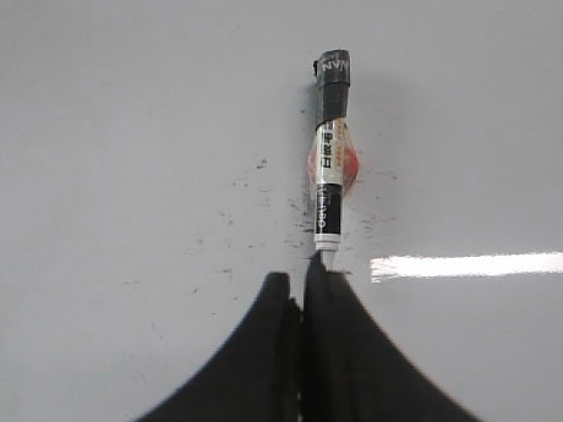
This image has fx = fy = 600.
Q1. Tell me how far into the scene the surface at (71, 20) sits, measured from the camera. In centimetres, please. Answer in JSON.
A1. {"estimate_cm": 39}

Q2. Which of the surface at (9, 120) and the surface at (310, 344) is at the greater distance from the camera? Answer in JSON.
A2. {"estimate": "surface at (9, 120)"}

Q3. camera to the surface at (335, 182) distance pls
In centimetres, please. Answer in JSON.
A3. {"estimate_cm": 33}

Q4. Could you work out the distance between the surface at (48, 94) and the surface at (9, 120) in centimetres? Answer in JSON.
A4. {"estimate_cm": 3}

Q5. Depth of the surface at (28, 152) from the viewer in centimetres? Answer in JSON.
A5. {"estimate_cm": 37}

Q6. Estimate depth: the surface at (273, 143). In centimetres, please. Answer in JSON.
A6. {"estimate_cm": 36}

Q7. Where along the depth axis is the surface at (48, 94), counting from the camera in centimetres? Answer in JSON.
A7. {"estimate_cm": 38}

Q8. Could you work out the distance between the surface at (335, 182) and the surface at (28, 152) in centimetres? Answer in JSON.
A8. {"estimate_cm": 19}

